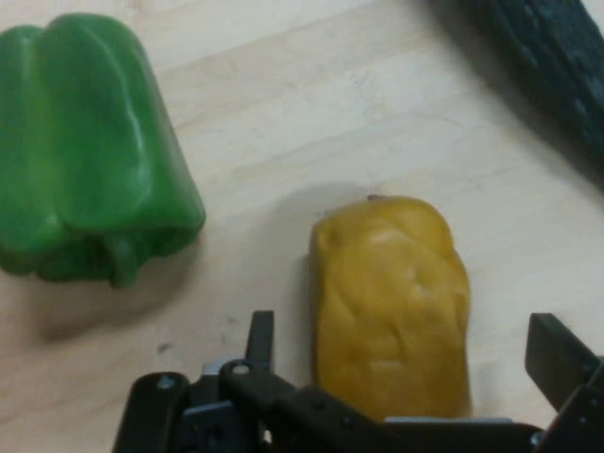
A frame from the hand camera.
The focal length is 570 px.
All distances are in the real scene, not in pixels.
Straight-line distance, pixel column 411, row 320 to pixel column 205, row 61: fourteen centimetres.
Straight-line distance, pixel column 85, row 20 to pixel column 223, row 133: seven centimetres.
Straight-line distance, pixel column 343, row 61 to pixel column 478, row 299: twelve centimetres.
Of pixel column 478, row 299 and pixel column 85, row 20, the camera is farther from pixel column 478, row 299.
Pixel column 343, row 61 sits twenty-five centimetres from the camera.
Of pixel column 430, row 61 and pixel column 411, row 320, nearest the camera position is pixel column 411, row 320.
